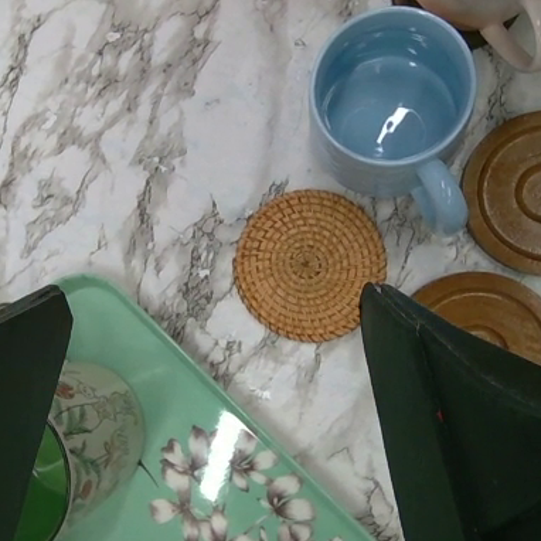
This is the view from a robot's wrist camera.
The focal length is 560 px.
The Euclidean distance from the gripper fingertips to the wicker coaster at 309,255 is 9.8 inches.
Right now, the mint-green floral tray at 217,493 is 11.7 inches from the gripper tips.
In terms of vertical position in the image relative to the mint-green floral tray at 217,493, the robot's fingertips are further up.
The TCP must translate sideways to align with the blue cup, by 4.5 inches to the right.
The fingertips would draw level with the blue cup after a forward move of 9.2 inches.
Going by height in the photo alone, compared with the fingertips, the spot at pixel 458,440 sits lower.
